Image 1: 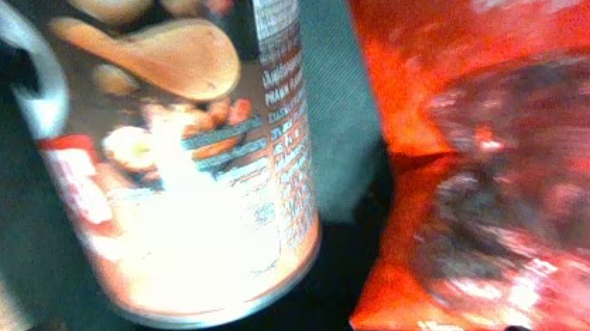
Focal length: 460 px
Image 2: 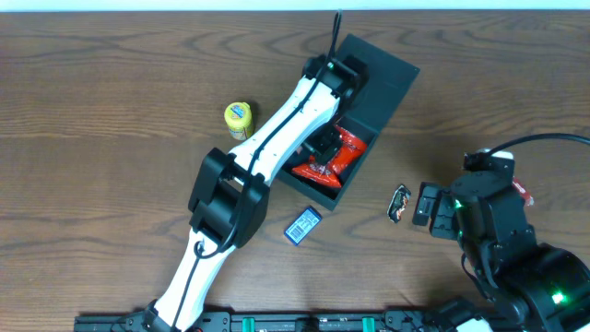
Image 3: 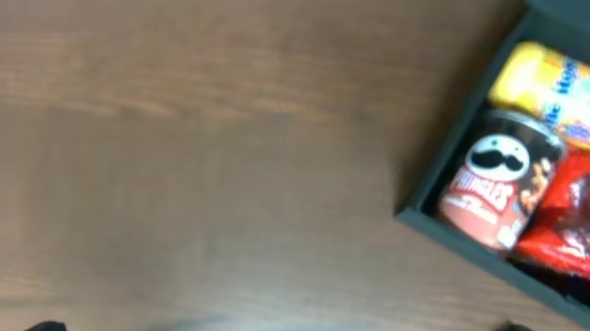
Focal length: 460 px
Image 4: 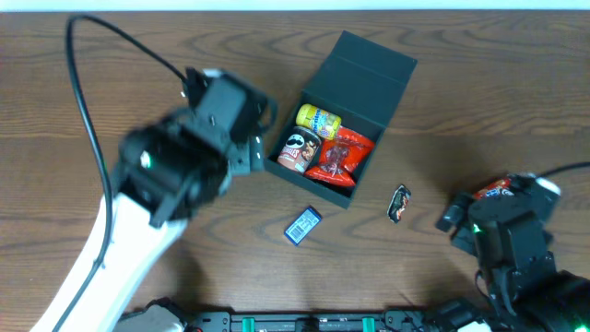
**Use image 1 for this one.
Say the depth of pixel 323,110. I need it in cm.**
14.6

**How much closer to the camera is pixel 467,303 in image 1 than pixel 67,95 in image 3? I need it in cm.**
32.8

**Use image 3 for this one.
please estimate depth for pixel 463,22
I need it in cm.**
43.0

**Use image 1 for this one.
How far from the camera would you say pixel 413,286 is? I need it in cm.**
13.1

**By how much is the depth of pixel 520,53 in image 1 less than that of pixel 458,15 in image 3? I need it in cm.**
33.6

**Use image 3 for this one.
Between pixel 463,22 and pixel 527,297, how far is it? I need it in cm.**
24.9

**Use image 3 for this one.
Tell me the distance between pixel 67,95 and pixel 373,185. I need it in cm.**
31.2

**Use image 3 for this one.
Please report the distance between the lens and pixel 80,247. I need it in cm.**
42.1

